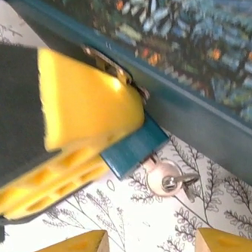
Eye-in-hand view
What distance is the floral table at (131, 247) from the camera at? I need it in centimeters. 15.5 centimeters
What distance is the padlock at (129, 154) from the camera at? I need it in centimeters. 10.6 centimeters
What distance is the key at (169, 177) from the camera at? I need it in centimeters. 15.6 centimeters
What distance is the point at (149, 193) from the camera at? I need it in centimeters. 15.9 centimeters
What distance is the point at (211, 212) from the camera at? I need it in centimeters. 14.7 centimeters
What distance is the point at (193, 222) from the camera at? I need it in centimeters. 14.8 centimeters
